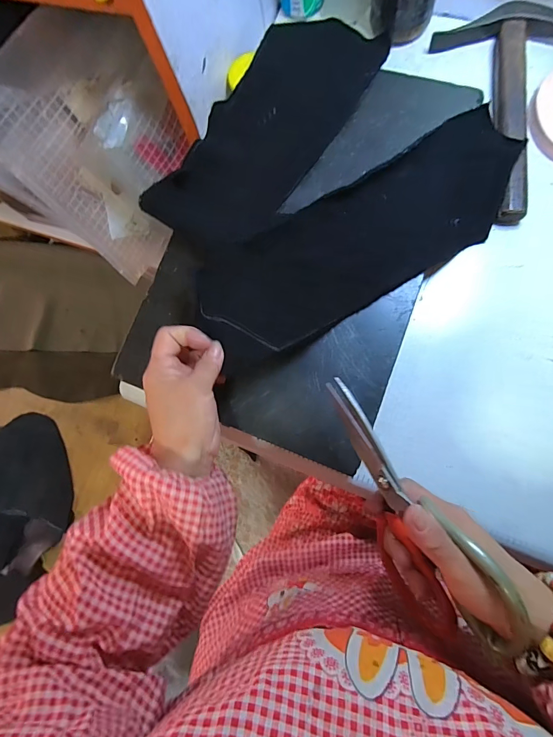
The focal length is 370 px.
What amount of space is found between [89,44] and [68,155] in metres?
0.106

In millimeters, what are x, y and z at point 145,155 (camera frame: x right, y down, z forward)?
(-133, -217, 376)

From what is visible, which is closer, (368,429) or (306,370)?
(368,429)

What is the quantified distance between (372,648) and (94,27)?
0.564 m

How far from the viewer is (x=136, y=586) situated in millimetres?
269

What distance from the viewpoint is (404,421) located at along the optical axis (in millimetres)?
350

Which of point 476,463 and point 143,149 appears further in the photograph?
point 143,149

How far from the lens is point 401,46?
1.324 feet

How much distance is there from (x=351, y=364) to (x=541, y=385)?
0.576 ft

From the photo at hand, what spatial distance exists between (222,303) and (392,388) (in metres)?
0.180

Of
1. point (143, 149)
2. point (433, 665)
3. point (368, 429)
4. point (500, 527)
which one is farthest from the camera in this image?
point (143, 149)

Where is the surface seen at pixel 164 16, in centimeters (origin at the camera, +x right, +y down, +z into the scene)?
(-8.8, -27.5, 28.8)

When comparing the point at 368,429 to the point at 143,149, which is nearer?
the point at 368,429

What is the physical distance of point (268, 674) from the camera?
0.639 feet

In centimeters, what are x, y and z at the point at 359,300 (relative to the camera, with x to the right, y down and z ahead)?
(7.7, -6.3, 34.3)

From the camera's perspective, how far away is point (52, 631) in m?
0.244

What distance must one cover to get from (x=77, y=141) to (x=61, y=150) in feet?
0.068

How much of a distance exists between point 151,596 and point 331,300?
28.2 cm

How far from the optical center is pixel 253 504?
107.9cm

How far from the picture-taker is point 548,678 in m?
0.220

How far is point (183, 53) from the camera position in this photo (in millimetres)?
323

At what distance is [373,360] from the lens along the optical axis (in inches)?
13.26

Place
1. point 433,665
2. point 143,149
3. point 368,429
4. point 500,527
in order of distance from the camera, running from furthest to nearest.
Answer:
point 143,149 → point 500,527 → point 368,429 → point 433,665
